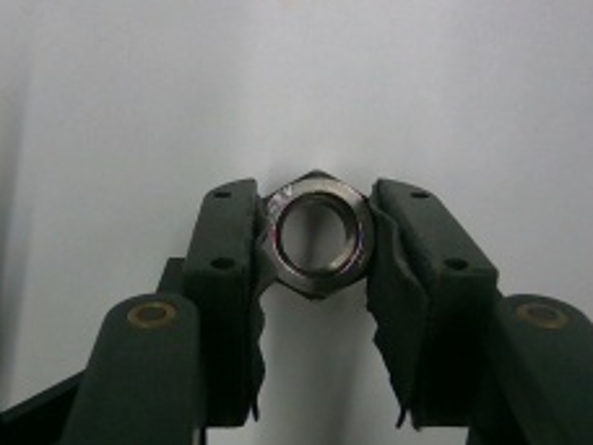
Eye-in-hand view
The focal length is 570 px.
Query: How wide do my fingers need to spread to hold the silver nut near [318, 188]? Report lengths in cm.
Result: 1.8 centimetres
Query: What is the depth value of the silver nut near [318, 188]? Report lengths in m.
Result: 0.095 metres
